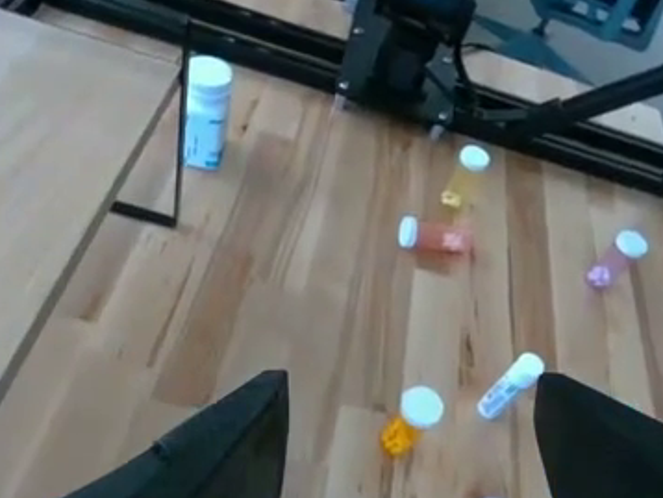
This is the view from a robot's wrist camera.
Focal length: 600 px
To line the white bottle at <519, 378> up with the gripper, the robot's other arm would have to move it in this image to the left.
Shifting the white bottle at <519, 378> onto where the orange bottle at <421, 413> is means going, along the camera's axes, 70 mm to the left, 17 mm down and 35 mm back.
